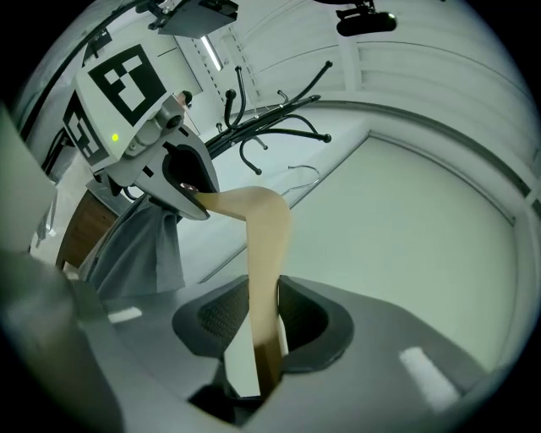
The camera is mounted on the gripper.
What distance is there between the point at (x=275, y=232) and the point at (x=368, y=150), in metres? 1.191 m
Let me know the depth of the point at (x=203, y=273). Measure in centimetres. 58.3 cm
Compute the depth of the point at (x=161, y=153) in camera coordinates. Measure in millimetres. 106 mm
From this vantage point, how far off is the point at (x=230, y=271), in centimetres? 59.3 cm
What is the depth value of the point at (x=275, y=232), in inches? 4.5 in
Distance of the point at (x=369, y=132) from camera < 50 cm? No
